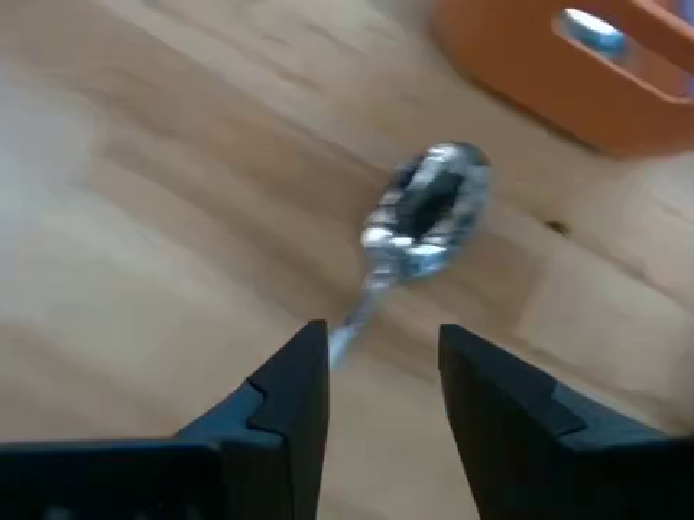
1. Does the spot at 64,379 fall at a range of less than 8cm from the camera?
No
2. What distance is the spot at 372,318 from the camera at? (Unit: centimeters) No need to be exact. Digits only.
18
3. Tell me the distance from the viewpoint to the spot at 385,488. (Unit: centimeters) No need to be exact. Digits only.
17
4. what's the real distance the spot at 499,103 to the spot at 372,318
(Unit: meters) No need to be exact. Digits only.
0.10
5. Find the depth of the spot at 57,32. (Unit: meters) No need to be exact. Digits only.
0.18
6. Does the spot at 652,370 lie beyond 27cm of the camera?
No
